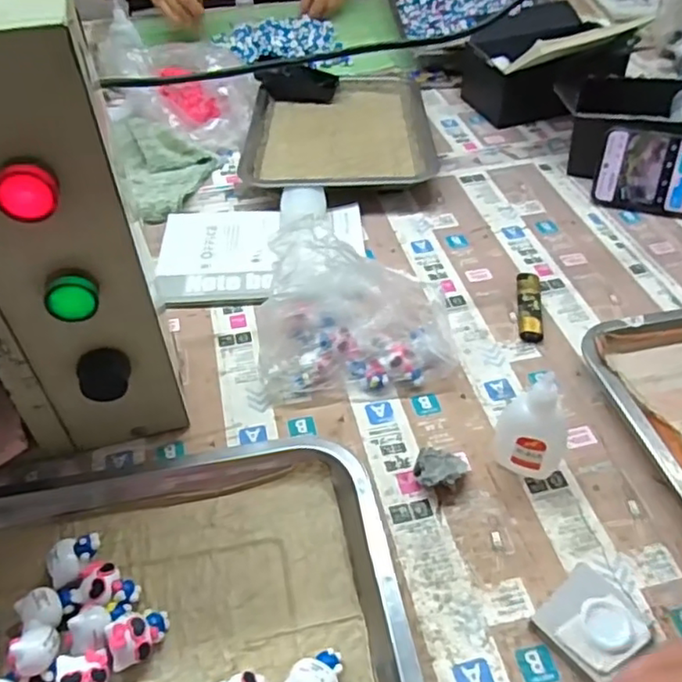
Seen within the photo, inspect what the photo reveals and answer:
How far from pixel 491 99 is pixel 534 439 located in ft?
1.657

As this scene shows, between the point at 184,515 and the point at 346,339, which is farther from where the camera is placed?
the point at 346,339

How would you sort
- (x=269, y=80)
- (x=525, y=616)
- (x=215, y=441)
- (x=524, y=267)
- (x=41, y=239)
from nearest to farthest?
(x=41, y=239) < (x=525, y=616) < (x=215, y=441) < (x=524, y=267) < (x=269, y=80)

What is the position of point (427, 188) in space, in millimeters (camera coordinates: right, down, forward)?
(94, -165, 678)

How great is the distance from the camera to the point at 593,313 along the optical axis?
0.541 meters

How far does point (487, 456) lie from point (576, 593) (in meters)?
0.107

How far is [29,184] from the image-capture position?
296 mm

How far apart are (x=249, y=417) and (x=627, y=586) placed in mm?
272

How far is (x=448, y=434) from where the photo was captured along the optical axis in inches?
17.88

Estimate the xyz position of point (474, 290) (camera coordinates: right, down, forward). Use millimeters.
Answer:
(120, -46, 565)

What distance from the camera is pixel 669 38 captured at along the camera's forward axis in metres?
0.810

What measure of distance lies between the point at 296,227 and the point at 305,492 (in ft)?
0.643

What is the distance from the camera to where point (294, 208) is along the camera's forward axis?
0.620 metres

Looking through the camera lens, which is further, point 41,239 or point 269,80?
point 269,80

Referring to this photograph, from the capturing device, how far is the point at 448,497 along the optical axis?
419 mm

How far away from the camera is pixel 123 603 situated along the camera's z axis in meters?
0.358

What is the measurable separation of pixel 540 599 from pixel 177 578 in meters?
0.217

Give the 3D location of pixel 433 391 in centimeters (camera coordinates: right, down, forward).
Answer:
(7.2, 3.9, 48.3)

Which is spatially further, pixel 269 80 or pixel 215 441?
pixel 269 80

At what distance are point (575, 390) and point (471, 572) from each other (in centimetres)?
17.7

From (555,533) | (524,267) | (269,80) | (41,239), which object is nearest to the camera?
(41,239)

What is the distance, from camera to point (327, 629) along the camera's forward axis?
0.353 m

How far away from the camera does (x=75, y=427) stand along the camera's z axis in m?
0.427
